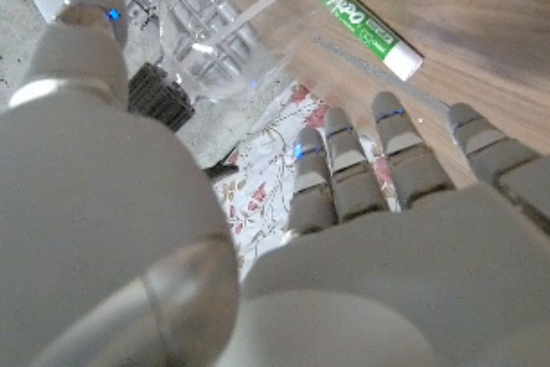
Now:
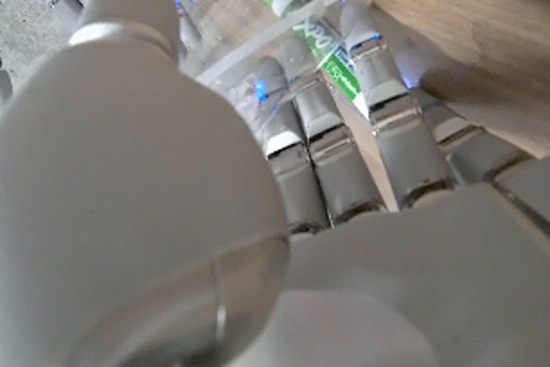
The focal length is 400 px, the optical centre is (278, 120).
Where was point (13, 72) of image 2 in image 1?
hidden
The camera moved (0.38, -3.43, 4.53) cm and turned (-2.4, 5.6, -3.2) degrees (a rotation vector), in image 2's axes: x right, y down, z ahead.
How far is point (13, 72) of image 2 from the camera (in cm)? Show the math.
Same point in image 1: hidden, so can't triangulate
Estimated depth ≈ 69.9 cm
